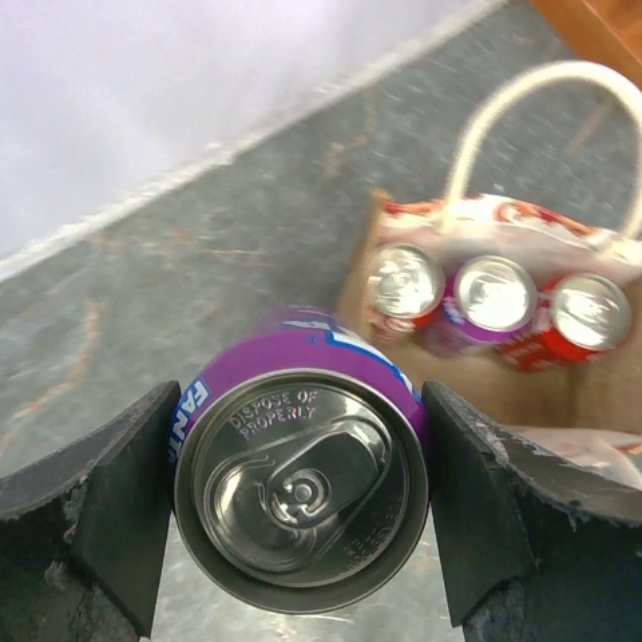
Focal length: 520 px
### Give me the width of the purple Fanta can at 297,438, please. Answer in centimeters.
5.8 cm.

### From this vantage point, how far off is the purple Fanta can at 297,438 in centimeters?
10.5 cm.

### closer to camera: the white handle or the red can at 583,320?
The white handle.

